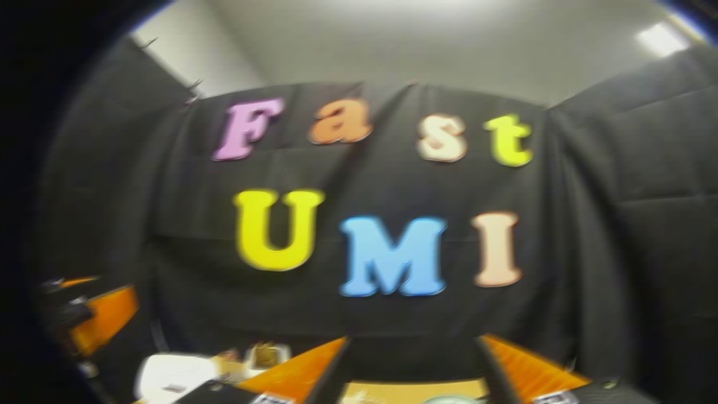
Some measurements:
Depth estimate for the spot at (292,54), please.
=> about 1913 mm
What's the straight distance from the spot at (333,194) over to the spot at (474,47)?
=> about 1297 mm
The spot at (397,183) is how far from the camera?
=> about 910 mm
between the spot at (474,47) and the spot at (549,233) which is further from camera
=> the spot at (474,47)
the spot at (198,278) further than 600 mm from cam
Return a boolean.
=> true
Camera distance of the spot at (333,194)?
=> about 909 mm
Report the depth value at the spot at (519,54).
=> about 1063 mm
